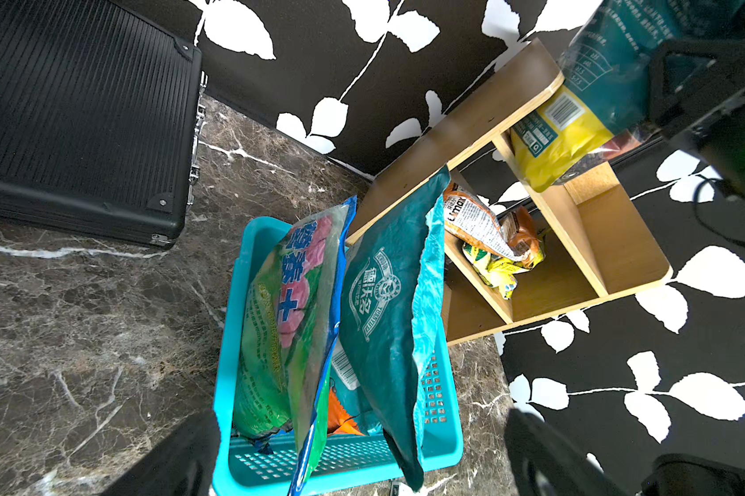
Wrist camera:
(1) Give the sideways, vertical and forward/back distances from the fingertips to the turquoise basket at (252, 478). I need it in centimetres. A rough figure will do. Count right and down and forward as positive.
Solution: (-9, 18, 8)
